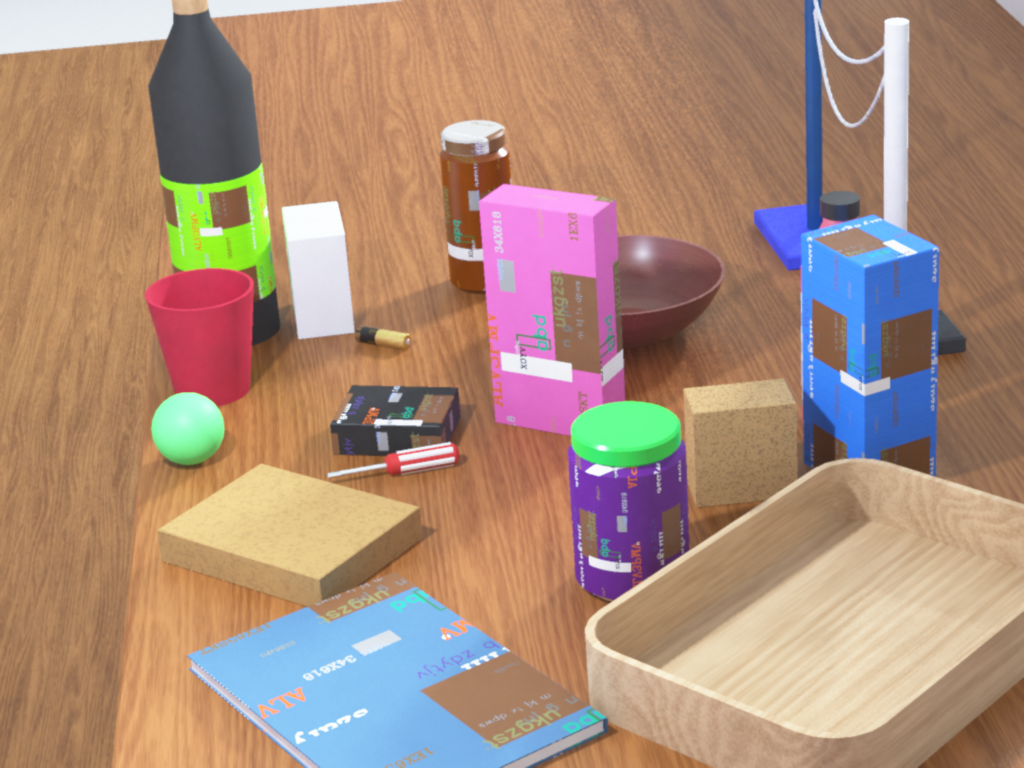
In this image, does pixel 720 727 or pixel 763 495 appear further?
pixel 763 495

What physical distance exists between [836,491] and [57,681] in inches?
73.90

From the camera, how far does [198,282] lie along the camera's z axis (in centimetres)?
195.8

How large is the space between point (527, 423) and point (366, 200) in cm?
56.5

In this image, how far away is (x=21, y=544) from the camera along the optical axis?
366.4 cm

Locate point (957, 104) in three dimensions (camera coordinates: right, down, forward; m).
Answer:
(0.481, -0.302, 2.500)

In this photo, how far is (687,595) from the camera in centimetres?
155.8

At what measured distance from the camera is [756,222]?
2211mm

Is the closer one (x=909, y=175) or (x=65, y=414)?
(x=909, y=175)

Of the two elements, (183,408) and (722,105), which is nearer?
(183,408)

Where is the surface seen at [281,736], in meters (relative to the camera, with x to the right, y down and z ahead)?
(-0.146, 0.223, 1.464)

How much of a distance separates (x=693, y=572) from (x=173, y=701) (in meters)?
0.356

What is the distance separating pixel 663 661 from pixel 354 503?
0.966 ft

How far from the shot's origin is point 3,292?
4626mm

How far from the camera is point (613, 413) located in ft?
5.231

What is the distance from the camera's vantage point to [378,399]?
73.07 inches

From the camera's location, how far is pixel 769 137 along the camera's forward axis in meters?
2.443
